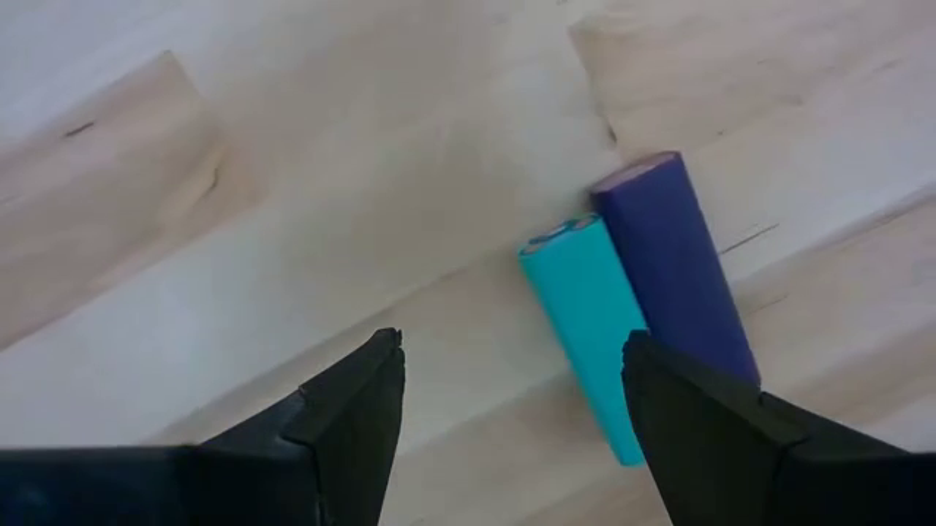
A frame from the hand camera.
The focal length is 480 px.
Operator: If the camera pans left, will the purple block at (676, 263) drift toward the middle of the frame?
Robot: No
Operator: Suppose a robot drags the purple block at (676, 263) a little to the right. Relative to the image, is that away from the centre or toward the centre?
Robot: Away from the centre
